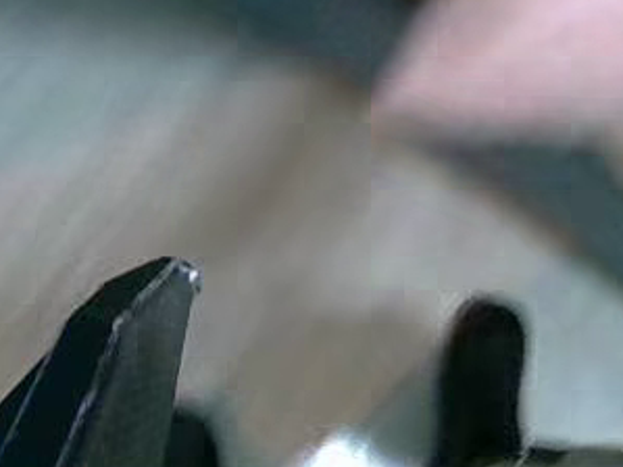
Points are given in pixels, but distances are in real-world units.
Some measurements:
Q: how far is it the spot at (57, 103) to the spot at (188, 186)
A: I get 110 mm.
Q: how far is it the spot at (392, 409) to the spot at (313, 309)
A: I get 99 mm.
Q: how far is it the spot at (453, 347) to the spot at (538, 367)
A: I get 89 mm.
